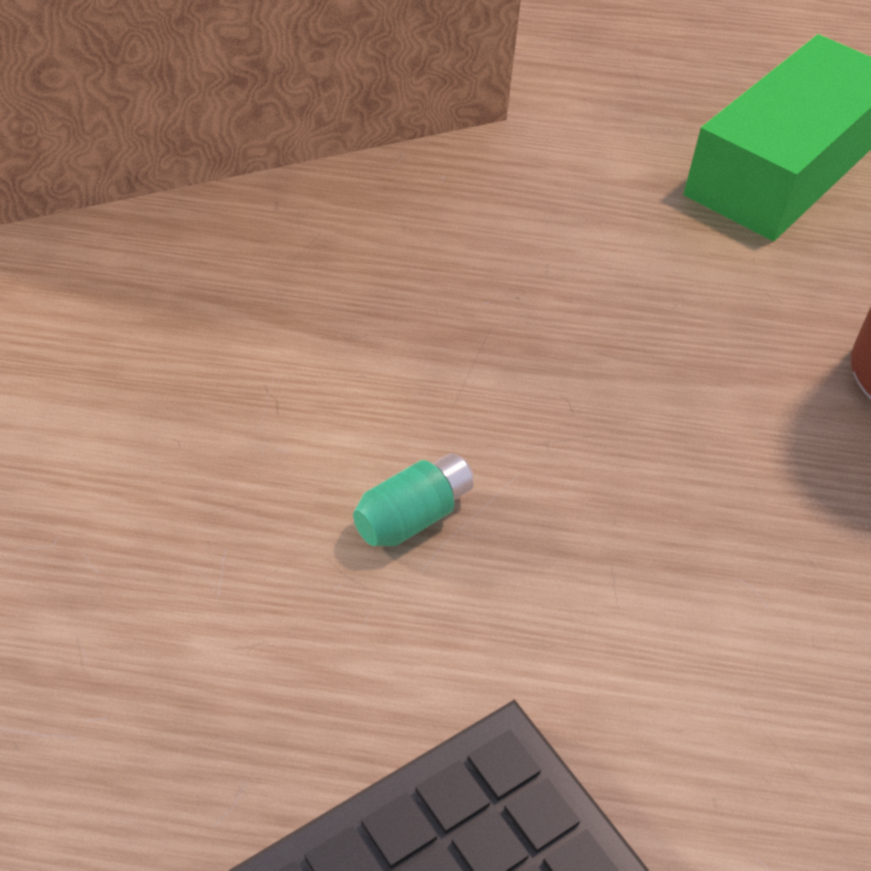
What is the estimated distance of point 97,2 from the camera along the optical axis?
0.490m

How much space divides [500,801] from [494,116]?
36.8 cm

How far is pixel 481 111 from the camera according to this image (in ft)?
2.003

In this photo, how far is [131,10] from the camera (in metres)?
0.498

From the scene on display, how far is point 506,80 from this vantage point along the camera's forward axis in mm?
603

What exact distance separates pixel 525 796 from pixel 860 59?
422mm

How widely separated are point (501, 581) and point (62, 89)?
276 mm

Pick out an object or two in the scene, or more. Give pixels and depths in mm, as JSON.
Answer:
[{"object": "block", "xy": [786, 138], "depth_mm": 558}]

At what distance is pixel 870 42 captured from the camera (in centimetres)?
69.2

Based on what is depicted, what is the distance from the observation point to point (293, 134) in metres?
0.575

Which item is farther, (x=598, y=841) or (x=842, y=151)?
(x=842, y=151)

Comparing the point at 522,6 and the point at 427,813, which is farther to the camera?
the point at 522,6

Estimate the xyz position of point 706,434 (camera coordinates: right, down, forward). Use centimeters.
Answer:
(10.8, -0.1, 48.8)

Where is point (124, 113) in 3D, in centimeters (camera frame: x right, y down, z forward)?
(-13.5, -13.9, 53.1)

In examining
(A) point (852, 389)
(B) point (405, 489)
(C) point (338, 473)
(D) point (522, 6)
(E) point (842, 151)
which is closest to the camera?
(B) point (405, 489)

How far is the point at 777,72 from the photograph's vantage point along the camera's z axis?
594 millimetres

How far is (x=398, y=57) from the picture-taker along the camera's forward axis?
0.568 meters

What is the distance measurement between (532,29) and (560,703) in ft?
1.370
